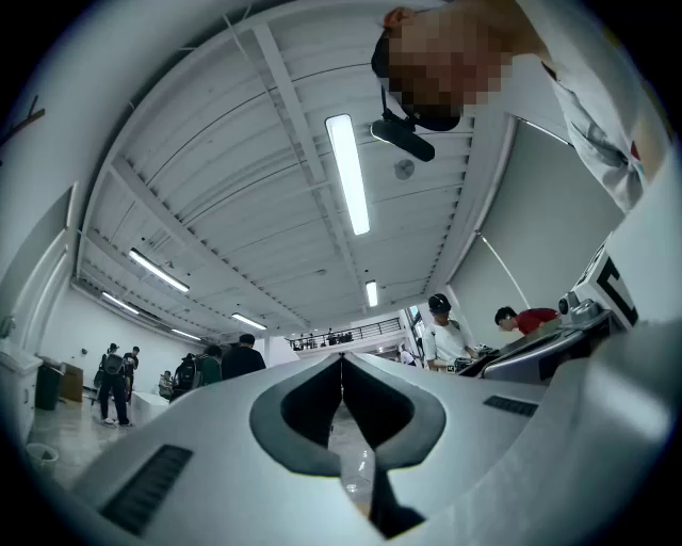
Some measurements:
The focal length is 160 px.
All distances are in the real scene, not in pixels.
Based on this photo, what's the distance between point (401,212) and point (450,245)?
Around 1.34 metres, point to point.
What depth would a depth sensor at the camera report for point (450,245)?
Estimated at 2.56 metres.
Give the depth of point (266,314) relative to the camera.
Point (266,314) sits about 4.00 metres away.
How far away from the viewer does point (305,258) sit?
That's 2.49 metres.
